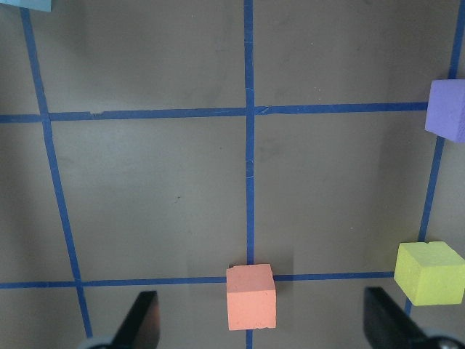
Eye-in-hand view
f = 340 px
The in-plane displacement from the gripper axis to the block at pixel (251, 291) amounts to 0.008m right and 0.114m down.
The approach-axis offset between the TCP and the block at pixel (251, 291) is 0.246m.
